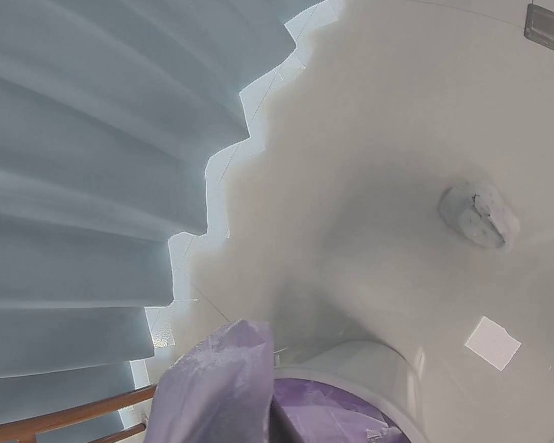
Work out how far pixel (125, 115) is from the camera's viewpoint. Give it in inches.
14.7 inches

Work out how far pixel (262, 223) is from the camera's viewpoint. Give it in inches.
20.1 inches

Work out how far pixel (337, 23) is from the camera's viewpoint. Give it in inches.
19.5 inches

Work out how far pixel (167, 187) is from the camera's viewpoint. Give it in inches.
18.0 inches

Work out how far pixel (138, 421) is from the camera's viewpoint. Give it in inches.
23.5 inches

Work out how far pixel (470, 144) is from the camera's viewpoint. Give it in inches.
14.0 inches

